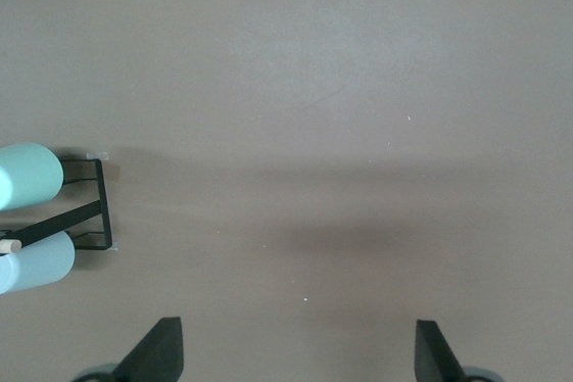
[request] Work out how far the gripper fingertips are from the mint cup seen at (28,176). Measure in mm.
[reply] 407mm
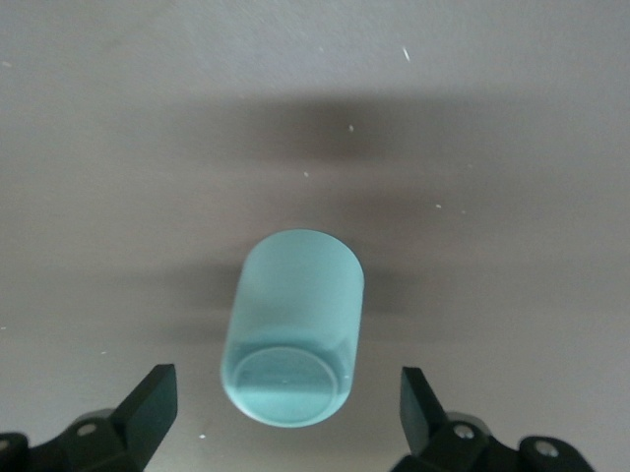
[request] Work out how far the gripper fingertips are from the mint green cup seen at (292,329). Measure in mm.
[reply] 27mm
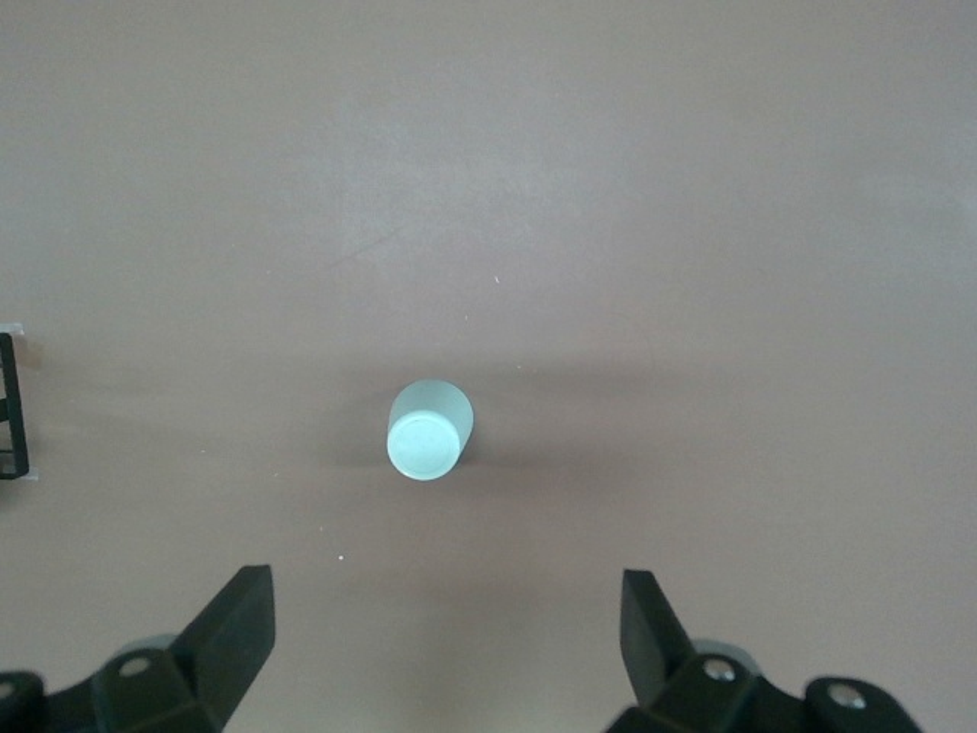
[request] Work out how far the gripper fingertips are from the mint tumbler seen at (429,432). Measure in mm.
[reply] 288mm
